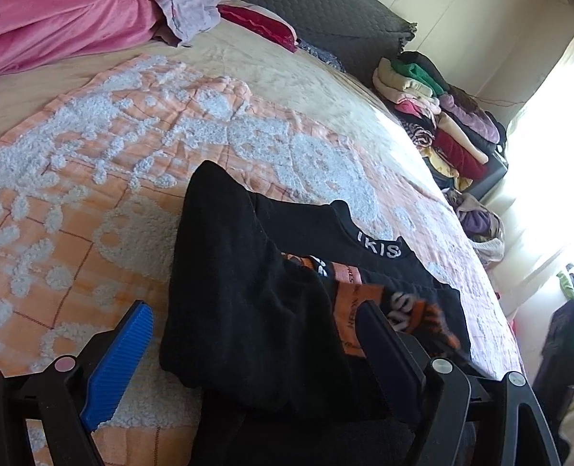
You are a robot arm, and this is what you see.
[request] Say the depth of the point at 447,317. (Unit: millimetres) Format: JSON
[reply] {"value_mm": 376}
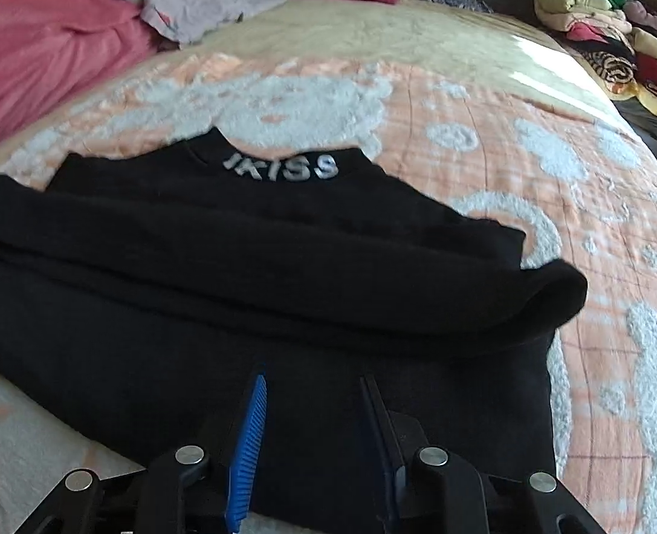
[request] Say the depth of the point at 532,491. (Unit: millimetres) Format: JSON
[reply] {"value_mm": 57}
